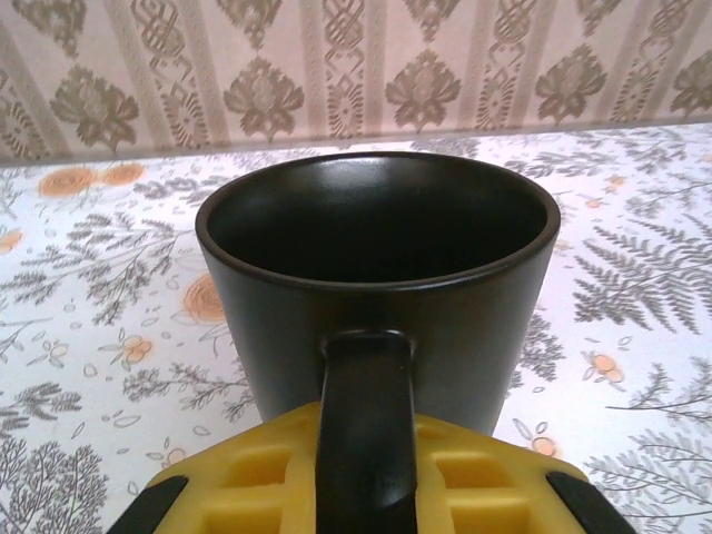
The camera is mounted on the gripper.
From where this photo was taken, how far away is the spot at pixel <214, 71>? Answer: About 35.4 centimeters.
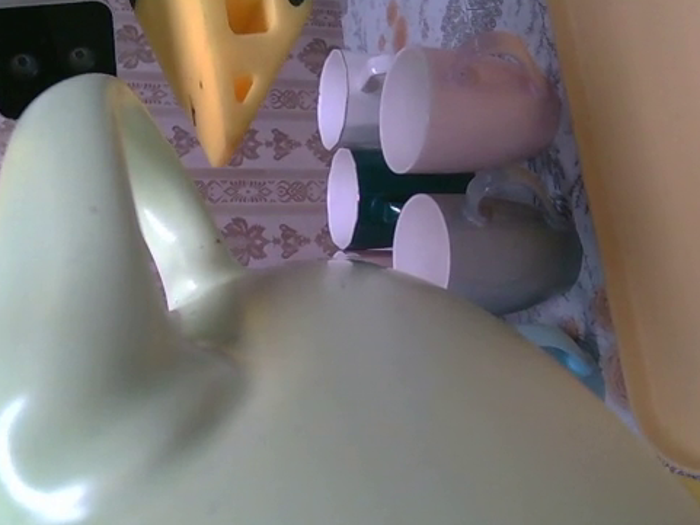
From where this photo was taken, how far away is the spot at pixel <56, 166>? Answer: About 6.7 centimeters.
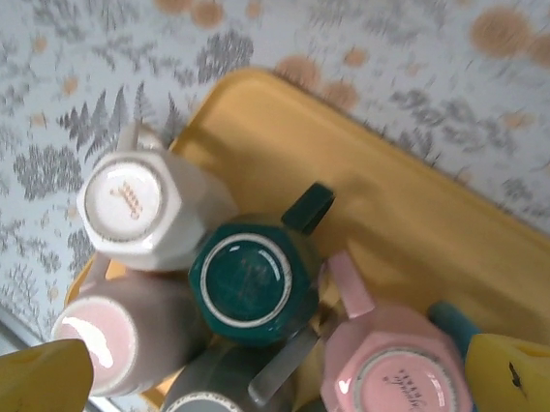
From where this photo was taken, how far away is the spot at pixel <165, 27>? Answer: About 35.2 centimeters.
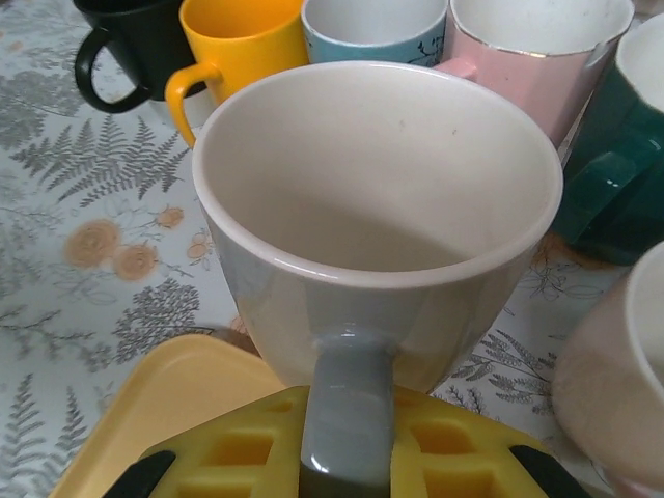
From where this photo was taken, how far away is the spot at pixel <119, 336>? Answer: About 24.5 centimeters.
